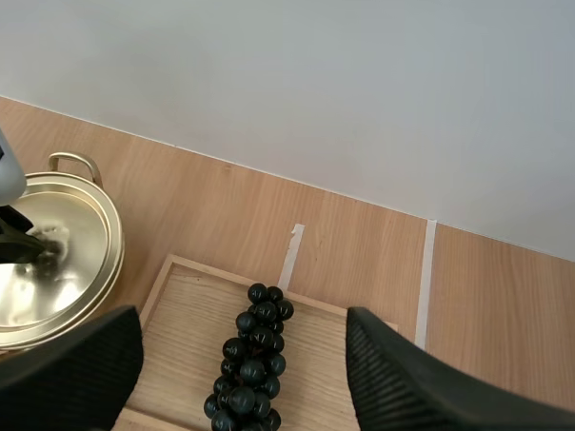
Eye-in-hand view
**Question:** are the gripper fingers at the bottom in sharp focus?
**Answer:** no, they're blurry

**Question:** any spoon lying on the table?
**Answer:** no, none visible

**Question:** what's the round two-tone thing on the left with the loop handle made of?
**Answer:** It looks like shiny metal.

**Question:** If I drew a straight line from the surface at (339, 140) to the grapes near (248, 366), how long would it be in centimetres? Number only.
**Answer:** 24.3

**Question:** The grapes near (248, 366) or the tray near (183, 315): which one is nearer the camera?
**Answer:** grapes

**Question:** Camera-to-surface at (466, 95) range in centimetres? Number only.
**Answer:** 30.7

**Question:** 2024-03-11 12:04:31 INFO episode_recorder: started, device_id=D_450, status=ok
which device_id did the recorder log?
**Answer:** D_450

